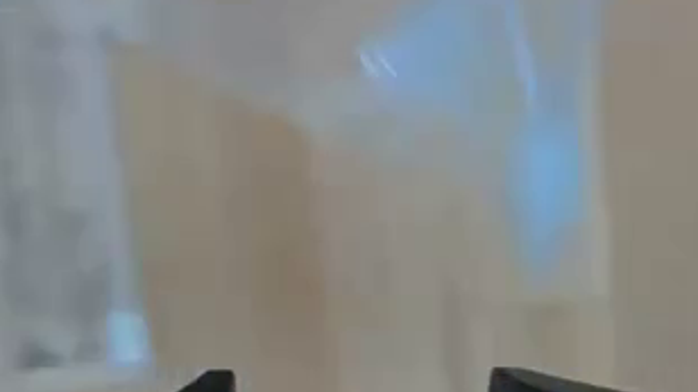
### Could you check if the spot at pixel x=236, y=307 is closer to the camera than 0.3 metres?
yes

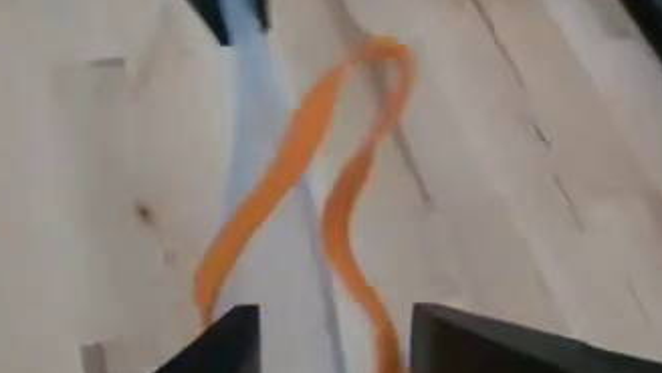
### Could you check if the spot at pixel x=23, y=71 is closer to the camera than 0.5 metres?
yes

